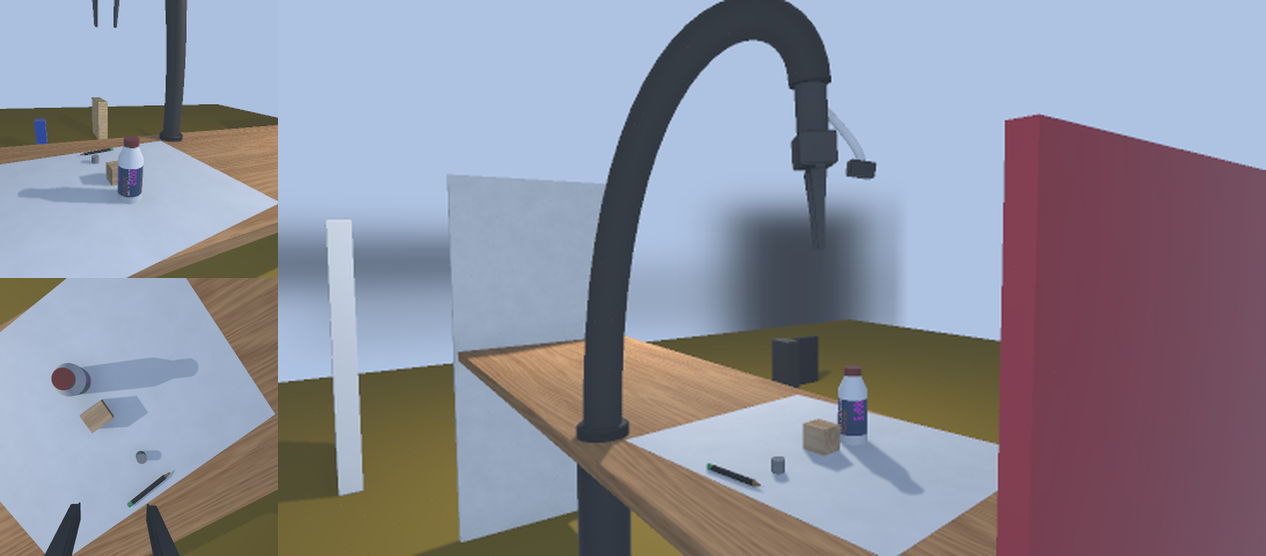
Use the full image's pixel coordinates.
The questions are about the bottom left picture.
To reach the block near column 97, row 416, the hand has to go left.
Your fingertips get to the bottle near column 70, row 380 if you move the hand 6.0 cm to the left, 6.0 cm up and 20.1 cm forward.
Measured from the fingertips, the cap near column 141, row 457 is 31.5 cm away.
